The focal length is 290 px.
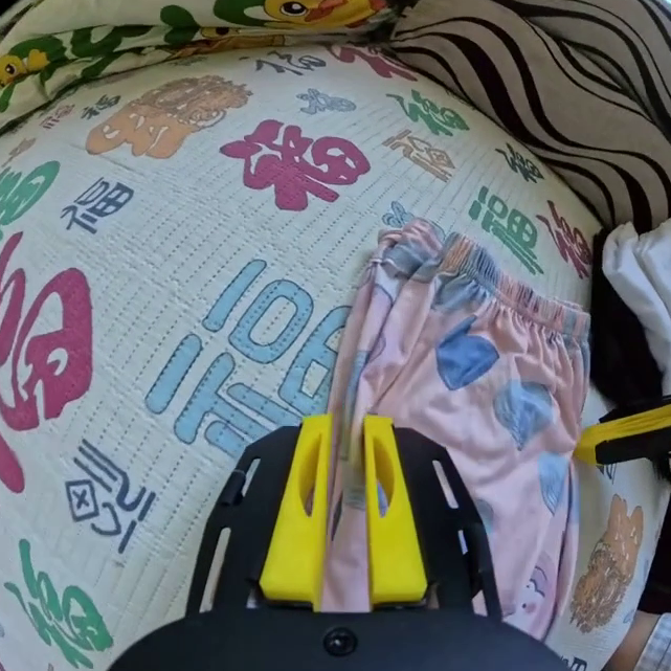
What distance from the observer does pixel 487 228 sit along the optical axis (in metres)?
0.265

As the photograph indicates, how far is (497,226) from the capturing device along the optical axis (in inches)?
10.71

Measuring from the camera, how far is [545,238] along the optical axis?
11.67 inches

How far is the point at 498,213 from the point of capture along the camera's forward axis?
281 millimetres

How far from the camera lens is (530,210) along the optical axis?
1.001 feet

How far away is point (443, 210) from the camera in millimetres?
251

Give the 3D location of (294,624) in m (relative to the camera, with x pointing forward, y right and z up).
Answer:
(0.037, -0.009, -0.053)

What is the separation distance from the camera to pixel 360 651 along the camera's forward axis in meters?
0.031

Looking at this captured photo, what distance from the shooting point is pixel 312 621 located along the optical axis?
0.123 ft

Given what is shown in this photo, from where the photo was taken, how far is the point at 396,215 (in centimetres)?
22.7

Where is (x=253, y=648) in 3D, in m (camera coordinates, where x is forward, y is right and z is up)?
(0.031, -0.016, -0.055)
